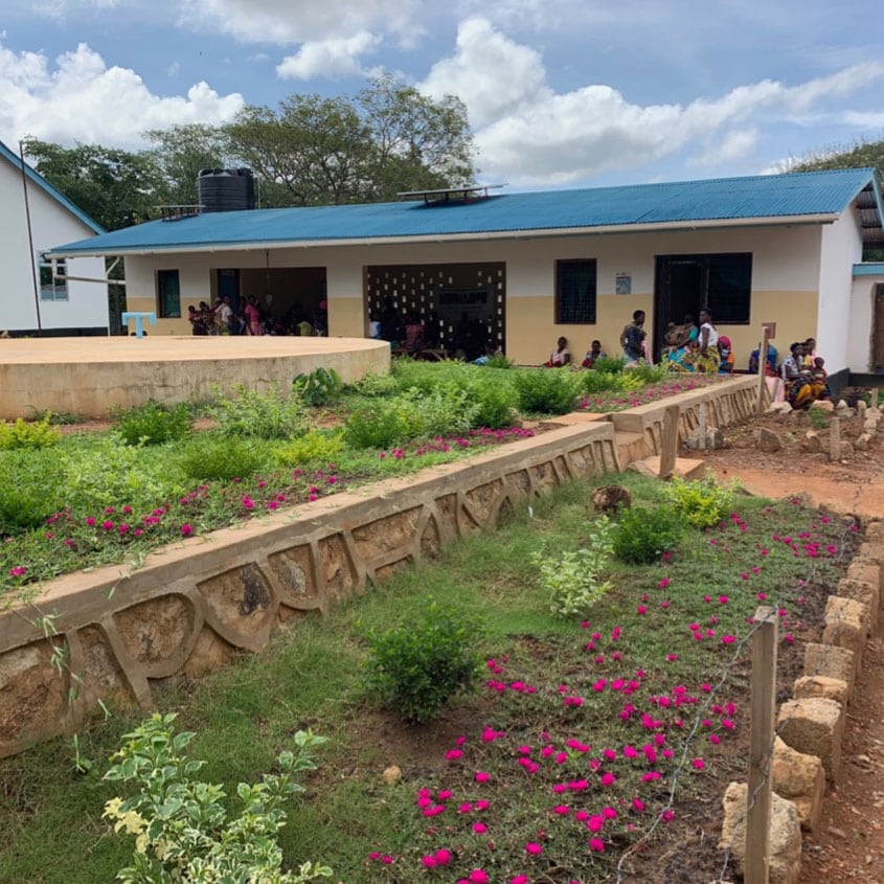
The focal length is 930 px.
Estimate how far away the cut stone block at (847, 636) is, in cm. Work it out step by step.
Edges: (857, 601), (858, 669)
True size ≈ 31.7 cm
Size in the image = sqrt((858 - 857)^2 + (669 - 601)^2) = 68 px
Distance from the camera = focal length * true size / size in the image = 930 * 31.7 / 68 = 433.5 cm
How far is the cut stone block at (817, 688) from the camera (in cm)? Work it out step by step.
Edges: (793, 685), (849, 692)
True size ≈ 22.2 cm
Size in the image = sqrt((849 - 793)^2 + (692 - 685)^2) = 56 px
Distance from the camera = focal length * true size / size in the image = 930 * 22.2 / 56 = 368.7 cm
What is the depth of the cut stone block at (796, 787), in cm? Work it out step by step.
Edges: (777, 736), (812, 829)
True size ≈ 32.4 cm
Size in the image = sqrt((812 - 777)^2 + (829 - 736)^2) = 99 px
Distance from the camera = focal length * true size / size in the image = 930 * 32.4 / 99 = 304.4 cm
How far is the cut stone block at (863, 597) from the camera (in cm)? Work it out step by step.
Edges: (840, 581), (878, 626)
True size ≈ 31.3 cm
Size in the image = sqrt((878 - 840)^2 + (626 - 581)^2) = 59 px
Distance from the camera = focal length * true size / size in the image = 930 * 31.3 / 59 = 493.4 cm
